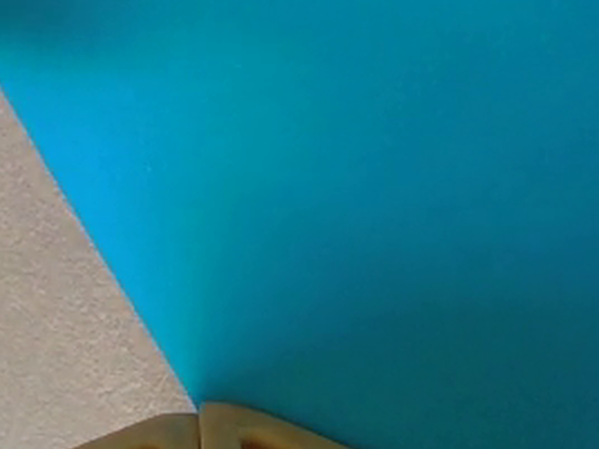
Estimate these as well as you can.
Q: What distance is pixel (x=141, y=199) from the camera at?
A: The z-distance from the camera to pixel (x=141, y=199) is 87 mm.
Q: What's the depth to pixel (x=48, y=282)?
A: The distance between the lens and pixel (x=48, y=282) is 109 mm.
Q: Along the viewing direction, how far away is pixel (x=421, y=148)?
A: Pixel (x=421, y=148) has a depth from the camera of 66 mm.
Q: What's the distance between pixel (x=137, y=217) and pixel (x=48, y=282)?
A: Straight-line distance, pixel (x=137, y=217) to pixel (x=48, y=282): 27 mm.
Q: Camera-wise, pixel (x=436, y=54) or pixel (x=70, y=139), which is closer?
A: Of pixel (x=436, y=54) and pixel (x=70, y=139), the shallower in depth is pixel (x=436, y=54).
Q: What is the Euclidean distance between pixel (x=141, y=199) and pixel (x=421, y=148)?
A: The distance separating pixel (x=141, y=199) and pixel (x=421, y=148) is roughly 32 mm.
Q: i need the depth for pixel (x=233, y=188)
A: Pixel (x=233, y=188) lies at roughly 79 mm from the camera.
